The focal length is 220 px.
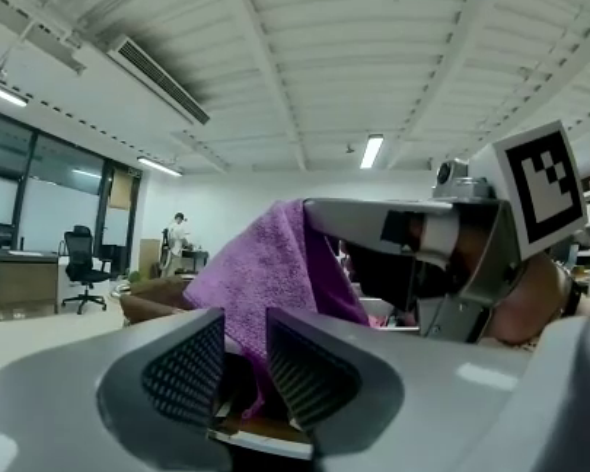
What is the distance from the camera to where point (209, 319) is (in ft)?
0.311

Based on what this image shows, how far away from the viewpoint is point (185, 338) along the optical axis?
0.078 meters

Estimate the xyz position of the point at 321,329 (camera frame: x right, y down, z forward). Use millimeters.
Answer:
(11, 38, 90)

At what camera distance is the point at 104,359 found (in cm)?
5.0

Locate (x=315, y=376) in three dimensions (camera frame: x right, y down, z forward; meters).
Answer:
(0.010, 0.058, 0.087)

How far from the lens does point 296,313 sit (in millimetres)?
106

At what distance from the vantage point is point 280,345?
10.7cm

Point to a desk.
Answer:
(26, 283)

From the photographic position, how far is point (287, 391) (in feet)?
0.336

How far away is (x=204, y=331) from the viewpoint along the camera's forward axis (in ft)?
0.296

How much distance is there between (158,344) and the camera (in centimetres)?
6.8

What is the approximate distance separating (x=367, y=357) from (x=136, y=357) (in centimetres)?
7.5
